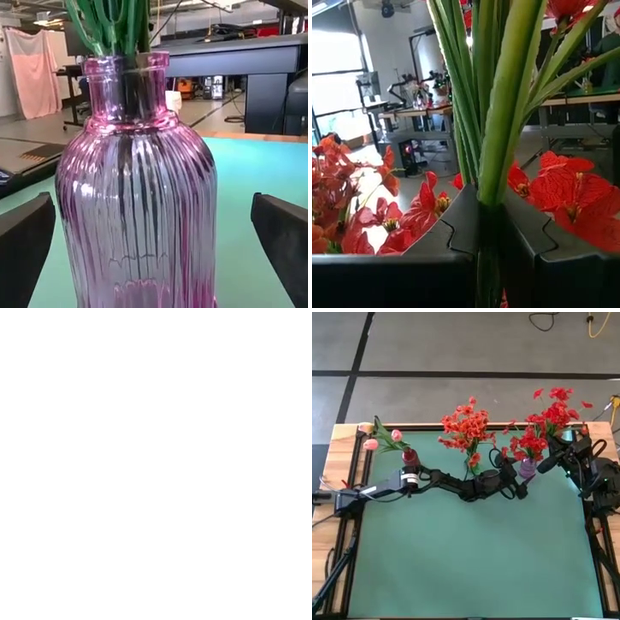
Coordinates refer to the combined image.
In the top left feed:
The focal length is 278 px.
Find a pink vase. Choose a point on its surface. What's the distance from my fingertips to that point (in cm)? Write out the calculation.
Where the fingertips would meet: pixel (156, 205), depth ≈ 11.0 cm
Pink vase: pixel (137, 188), depth ≈ 8.8 cm
Ahead = object depth - fingertip depth = 8.8 - 11.0 = -2.2 cm
Right of the fingertips ≈ -0.8 cm
Down from the fingertips ≈ -0.9 cm
Distance = √(ahead² + right² + down²) = √((-2.2)² + (-0.8)² + (-0.9)²) = 2.5 cm
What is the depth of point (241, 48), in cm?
53.6
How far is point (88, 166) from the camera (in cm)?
9.3
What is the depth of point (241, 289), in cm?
15.0
